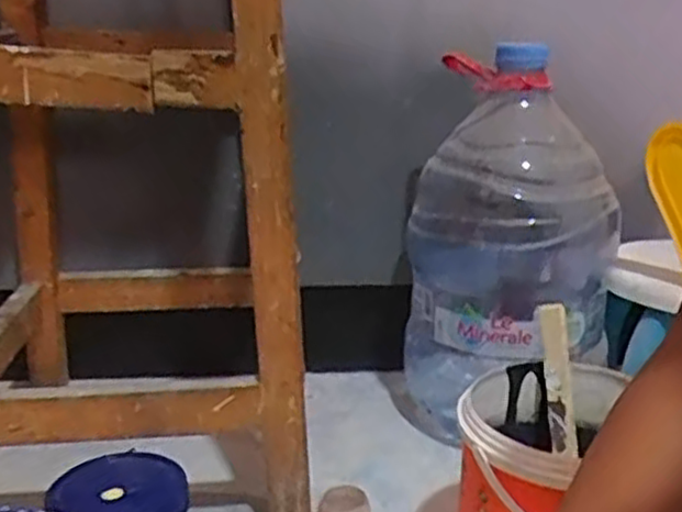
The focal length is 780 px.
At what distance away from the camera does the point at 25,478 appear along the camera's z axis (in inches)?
35.81

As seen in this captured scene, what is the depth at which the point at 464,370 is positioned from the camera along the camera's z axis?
1.021 meters

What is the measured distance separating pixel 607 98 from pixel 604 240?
7.54 inches

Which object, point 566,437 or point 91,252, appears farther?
point 91,252

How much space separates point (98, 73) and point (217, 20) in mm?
280

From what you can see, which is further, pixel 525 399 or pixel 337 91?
pixel 337 91

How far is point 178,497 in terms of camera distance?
0.625 metres

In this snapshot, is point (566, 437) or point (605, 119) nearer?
point (566, 437)

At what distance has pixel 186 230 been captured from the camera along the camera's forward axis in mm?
1043

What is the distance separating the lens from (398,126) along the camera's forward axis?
1021 millimetres

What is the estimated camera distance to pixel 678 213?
0.829m

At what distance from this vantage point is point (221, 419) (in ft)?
2.390

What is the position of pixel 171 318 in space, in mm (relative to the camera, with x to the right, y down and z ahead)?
(-228, 84, 1061)

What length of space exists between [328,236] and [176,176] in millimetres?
207

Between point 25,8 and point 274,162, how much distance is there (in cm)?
36.1

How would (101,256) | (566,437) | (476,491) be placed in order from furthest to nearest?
(101,256) → (566,437) → (476,491)

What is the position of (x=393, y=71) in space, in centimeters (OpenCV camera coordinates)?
(6.5, -22.6, 96.1)

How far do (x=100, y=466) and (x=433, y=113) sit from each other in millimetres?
634

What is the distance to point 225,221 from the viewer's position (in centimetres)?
102.8

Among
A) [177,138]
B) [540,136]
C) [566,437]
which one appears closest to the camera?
[566,437]

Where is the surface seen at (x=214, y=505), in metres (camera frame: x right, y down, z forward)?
(-0.133, 0.263, 0.827)

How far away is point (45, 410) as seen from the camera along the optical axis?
713 millimetres

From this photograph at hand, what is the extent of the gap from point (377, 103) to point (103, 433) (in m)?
0.499
